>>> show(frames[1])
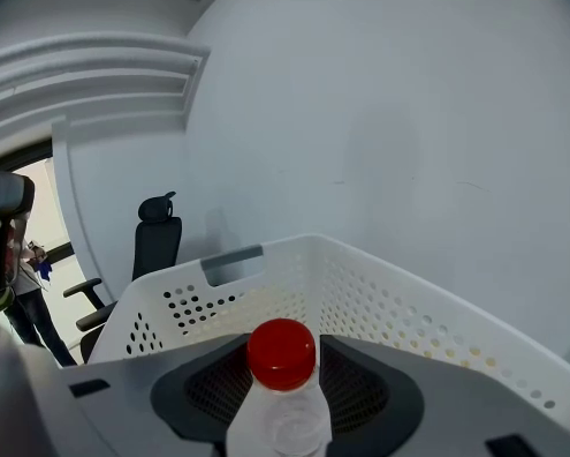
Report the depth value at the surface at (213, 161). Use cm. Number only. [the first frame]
117.2

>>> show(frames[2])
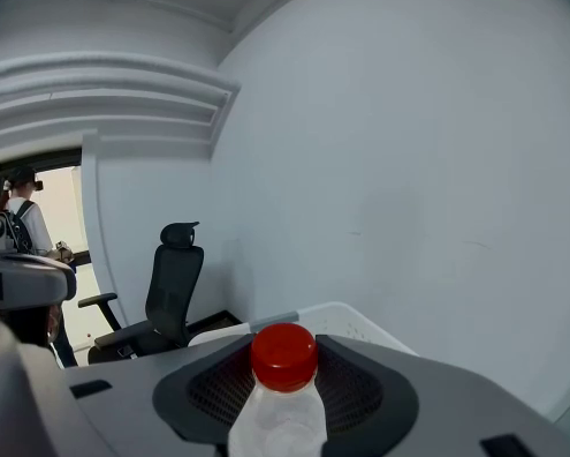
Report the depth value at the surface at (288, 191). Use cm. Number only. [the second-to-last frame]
84.2

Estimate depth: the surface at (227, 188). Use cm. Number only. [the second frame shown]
138.1

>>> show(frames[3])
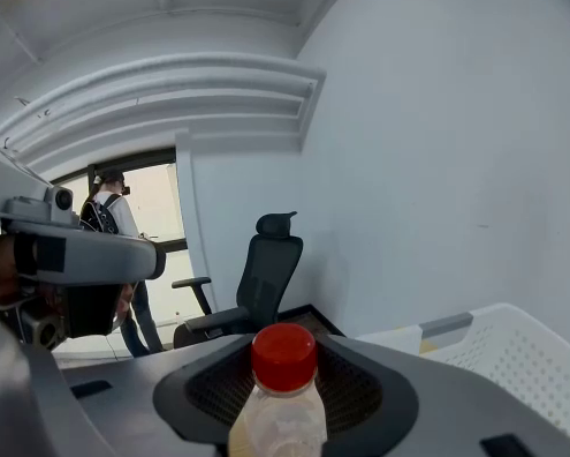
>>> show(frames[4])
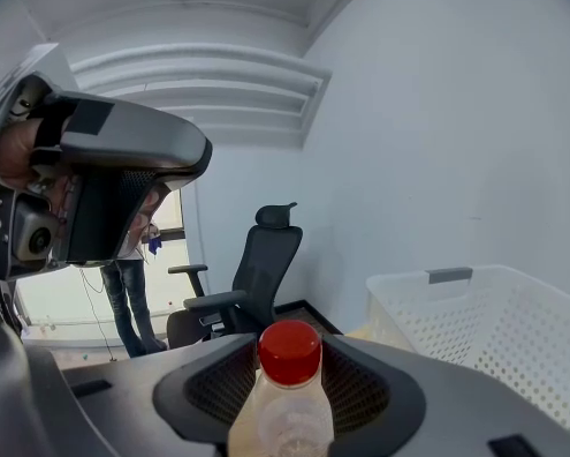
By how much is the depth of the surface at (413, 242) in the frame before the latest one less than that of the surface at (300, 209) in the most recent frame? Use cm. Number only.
98.7

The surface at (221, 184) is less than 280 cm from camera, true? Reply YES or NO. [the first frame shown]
YES

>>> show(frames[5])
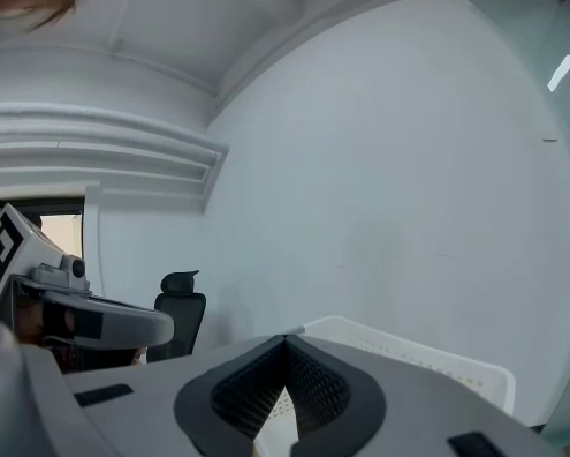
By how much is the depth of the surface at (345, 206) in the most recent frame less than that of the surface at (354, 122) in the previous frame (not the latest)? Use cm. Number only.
14.6

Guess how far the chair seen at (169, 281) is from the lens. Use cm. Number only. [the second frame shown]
94.4

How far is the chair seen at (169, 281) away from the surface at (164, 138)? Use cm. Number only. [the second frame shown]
120.3

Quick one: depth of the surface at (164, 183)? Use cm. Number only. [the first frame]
131.9

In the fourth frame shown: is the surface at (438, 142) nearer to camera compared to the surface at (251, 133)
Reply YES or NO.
YES

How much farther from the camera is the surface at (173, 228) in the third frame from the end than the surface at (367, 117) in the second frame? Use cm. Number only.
93.0

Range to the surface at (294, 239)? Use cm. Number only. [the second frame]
96.0

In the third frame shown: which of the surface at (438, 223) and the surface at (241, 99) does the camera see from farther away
surface at (241, 99)

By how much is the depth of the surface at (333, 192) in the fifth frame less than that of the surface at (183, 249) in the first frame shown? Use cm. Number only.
61.6

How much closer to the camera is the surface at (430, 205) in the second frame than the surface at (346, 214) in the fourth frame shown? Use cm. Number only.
61.4

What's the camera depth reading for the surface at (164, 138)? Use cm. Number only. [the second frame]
127.7

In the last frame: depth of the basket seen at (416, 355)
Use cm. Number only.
22.0

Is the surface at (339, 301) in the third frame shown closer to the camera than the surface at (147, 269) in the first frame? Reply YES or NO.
NO

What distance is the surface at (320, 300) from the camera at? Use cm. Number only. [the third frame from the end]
156.6

